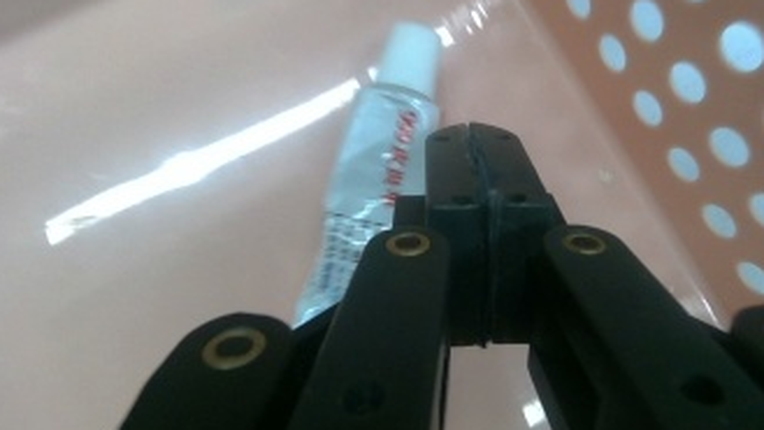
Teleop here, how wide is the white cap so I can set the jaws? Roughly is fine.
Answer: 15 mm, roughly.
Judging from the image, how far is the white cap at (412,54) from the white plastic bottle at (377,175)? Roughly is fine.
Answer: About 36 mm apart.
